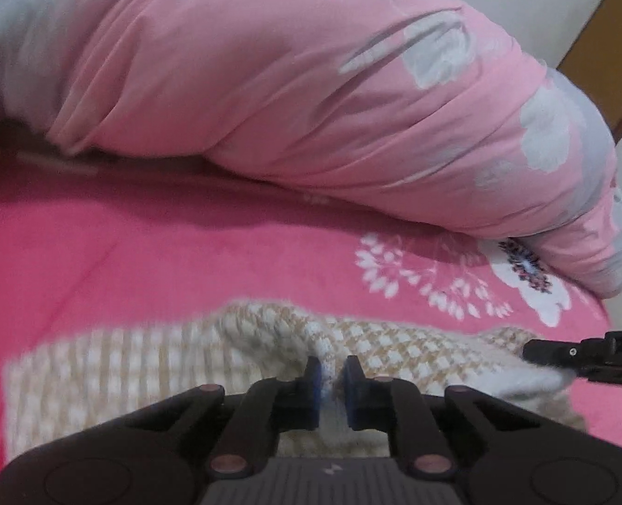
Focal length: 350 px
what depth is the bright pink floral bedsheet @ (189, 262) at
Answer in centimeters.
25.3 centimeters

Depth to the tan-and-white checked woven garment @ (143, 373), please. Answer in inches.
6.3 inches

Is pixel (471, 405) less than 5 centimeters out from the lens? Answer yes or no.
No

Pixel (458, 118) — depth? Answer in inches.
9.8 inches

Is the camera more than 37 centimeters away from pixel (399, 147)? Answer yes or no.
No

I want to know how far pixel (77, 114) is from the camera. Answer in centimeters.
18.5 centimeters

